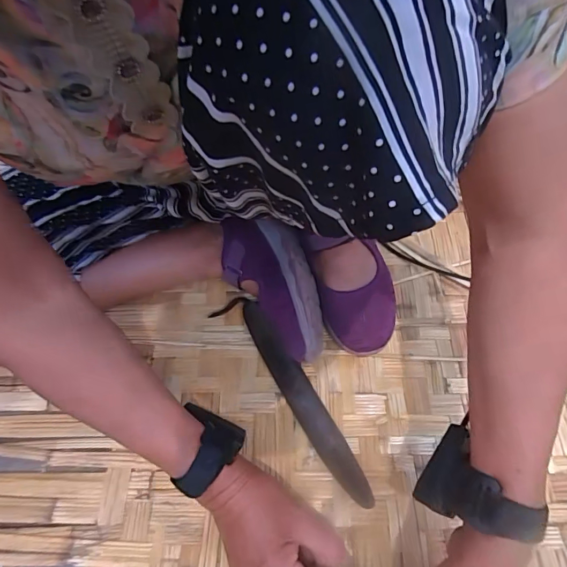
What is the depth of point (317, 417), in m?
0.461
